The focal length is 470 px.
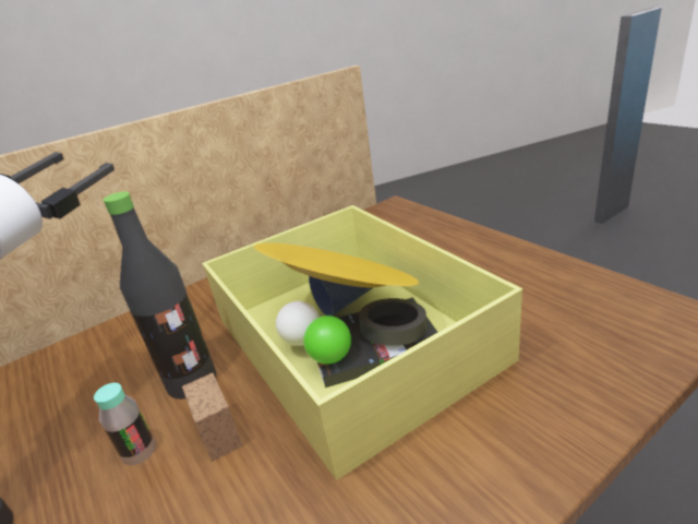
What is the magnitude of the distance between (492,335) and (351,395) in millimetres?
212

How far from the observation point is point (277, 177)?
1.127 meters

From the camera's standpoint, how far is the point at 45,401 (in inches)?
28.47

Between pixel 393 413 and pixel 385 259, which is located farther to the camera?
pixel 385 259

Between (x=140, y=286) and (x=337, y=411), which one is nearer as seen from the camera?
(x=337, y=411)

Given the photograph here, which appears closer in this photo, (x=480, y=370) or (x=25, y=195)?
(x=25, y=195)

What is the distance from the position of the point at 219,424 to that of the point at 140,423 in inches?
4.15

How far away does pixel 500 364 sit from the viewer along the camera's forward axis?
0.636 m

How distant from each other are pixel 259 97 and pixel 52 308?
0.603 meters

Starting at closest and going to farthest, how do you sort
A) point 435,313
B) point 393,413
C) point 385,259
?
1. point 393,413
2. point 435,313
3. point 385,259

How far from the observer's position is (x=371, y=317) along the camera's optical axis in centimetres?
72.9

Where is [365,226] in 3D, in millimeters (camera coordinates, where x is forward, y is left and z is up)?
(881, -32, 66)

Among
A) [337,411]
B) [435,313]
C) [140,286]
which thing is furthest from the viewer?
[435,313]

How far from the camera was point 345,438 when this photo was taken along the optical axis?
0.518 metres

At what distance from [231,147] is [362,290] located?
474 millimetres

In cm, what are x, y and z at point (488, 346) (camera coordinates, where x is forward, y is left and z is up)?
(60.5, -17.8, -10.8)

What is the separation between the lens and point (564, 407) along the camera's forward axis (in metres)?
0.579

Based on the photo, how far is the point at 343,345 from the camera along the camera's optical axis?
643 mm

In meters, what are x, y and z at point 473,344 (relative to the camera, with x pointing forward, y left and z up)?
(0.586, -0.155, -0.102)

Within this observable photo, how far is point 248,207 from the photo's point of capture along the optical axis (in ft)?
3.635

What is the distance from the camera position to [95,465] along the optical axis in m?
0.602

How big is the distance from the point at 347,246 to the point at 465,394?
0.403 m

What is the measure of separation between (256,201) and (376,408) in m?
0.707
